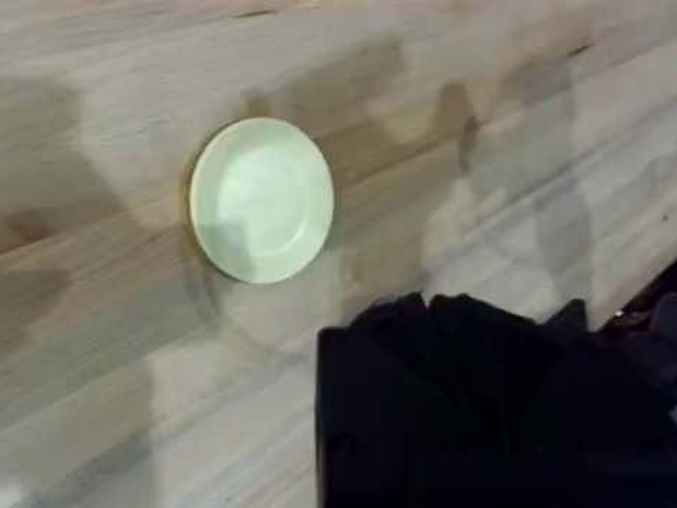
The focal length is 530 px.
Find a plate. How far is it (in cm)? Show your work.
Location: (262, 200)
Edge pixels: (260, 117), (260, 284)
Span in the image = 284 - 117 = 167 px
True span ≈ 11.6 cm
Distance from the camera = focal length × true span / span in the image = 530 × 11.6 / 167 = 36.8 cm
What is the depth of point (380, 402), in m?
0.139
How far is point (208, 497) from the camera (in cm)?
38.3
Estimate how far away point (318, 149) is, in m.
0.399
